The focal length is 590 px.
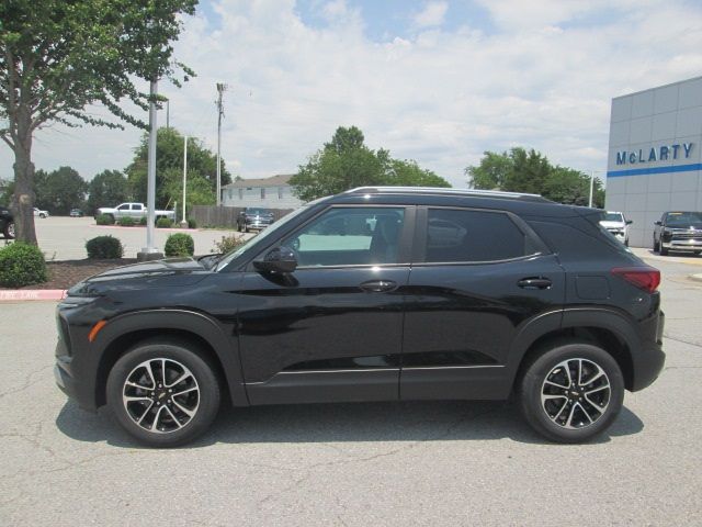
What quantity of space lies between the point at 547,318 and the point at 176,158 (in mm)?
72598

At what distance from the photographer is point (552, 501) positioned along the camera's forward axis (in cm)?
342

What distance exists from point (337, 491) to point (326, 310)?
116 cm

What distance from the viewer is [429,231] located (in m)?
4.27

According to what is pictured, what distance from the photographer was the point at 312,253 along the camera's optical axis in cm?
424

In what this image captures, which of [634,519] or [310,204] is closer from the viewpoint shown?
[634,519]

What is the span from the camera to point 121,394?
4023 millimetres

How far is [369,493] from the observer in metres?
3.49

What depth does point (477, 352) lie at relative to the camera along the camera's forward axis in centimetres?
416

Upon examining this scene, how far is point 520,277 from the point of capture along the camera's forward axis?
13.7 ft

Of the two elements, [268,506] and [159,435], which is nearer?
[268,506]

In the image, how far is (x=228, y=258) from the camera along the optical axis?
434cm

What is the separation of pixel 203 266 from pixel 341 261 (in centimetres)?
109

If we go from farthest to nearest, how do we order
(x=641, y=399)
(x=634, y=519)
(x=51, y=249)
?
(x=51, y=249)
(x=641, y=399)
(x=634, y=519)

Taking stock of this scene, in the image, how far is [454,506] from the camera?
132 inches

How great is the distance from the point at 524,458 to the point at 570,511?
73cm

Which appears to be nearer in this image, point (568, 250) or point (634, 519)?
point (634, 519)

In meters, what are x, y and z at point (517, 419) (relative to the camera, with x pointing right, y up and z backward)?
(1.36, -1.28, -4.81)

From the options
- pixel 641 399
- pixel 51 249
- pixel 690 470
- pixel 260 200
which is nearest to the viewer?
pixel 690 470

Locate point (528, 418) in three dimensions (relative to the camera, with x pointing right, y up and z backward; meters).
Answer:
(1.29, -1.13, -4.27)

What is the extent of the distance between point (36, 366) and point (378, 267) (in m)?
4.10

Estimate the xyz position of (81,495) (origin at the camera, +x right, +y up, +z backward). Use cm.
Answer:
(-157, -135, -342)

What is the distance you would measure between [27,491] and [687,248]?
26.0 meters
